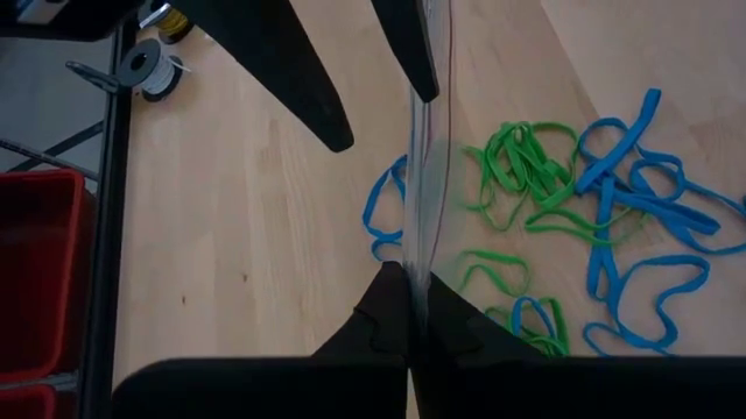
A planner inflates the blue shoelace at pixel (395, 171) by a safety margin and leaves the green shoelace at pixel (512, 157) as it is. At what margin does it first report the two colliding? 4.7 cm
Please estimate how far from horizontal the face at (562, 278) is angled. 0°
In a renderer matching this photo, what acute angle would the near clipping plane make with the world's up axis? 62°
